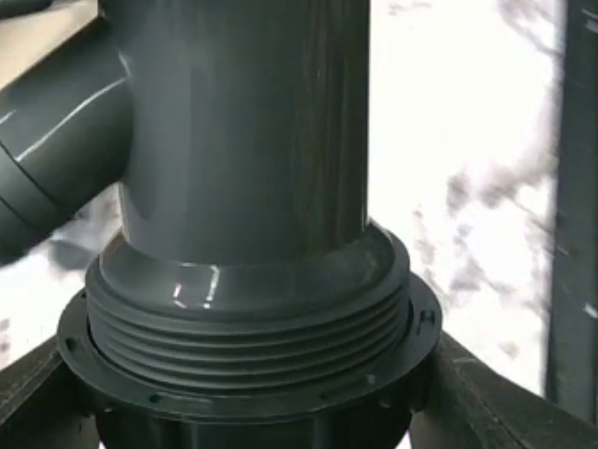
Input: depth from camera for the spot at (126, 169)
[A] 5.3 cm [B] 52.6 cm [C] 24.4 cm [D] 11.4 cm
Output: [D]
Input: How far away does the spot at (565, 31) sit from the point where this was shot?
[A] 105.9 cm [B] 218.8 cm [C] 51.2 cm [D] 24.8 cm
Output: [C]
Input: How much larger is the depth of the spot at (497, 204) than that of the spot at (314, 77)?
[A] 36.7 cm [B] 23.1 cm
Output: [A]
